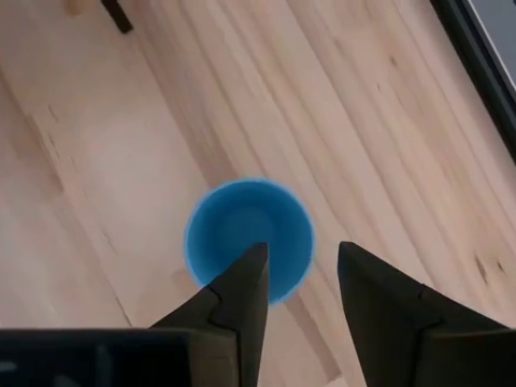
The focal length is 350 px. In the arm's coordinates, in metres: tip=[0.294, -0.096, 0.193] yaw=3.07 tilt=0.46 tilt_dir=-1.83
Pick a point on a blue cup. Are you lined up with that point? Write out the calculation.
Blue cup: pixel (251, 213)
Spot straight below the gripper: (266, 236)
Gap right in the image ~ -0.015 m
Gap up in the image ~ 0.021 m
Image right, in the arm's axes = (cos(yaw), sin(yaw)) = (cos(3.07), sin(3.07)) = (-0.997, 0.072)
Image up, in the arm's axes = (-sin(yaw), cos(yaw)) = (-0.072, -0.997)
Move = gap right * image right + gap up * image up = -0.015 * (-0.997, 0.072) + 0.021 * (-0.072, -0.997) = (0.013, -0.022) m
New position = tip + move = (0.294, -0.096) + (0.013, -0.022) = (0.307, -0.118) m
Distance to move = sqrt(0.013**2 + (-0.022)**2) = 0.026 m
Lined up (within 0.02 m)? 0.026 >= 0.02, so no
